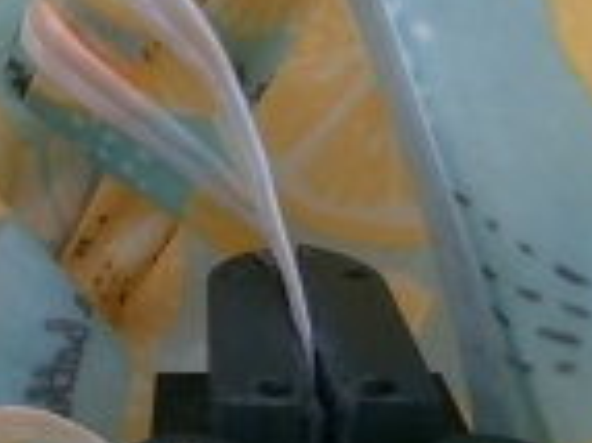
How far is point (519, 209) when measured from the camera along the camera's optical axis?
3.37 inches

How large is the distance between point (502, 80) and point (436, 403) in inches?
1.18

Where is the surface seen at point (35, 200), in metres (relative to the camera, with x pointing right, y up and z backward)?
(-0.037, 0.003, -0.125)

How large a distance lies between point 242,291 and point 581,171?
3.5cm

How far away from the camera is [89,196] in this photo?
127 millimetres

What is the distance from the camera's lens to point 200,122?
0.104 m

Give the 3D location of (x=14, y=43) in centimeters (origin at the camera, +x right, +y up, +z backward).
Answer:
(-4.5, 2.8, -14.0)

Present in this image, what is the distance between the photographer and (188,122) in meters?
0.105

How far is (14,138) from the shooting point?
0.422 ft

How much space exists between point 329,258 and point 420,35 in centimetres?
2.7

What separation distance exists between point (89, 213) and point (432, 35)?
2.34 inches

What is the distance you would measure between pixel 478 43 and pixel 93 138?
53 mm

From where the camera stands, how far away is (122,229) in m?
0.121

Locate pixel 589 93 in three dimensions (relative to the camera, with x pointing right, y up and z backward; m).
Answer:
(0.026, 0.011, -0.084)

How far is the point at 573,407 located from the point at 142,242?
0.059 meters

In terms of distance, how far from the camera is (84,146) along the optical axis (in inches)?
4.72

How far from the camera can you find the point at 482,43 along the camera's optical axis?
3.36 inches

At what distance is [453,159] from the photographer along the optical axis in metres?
0.086
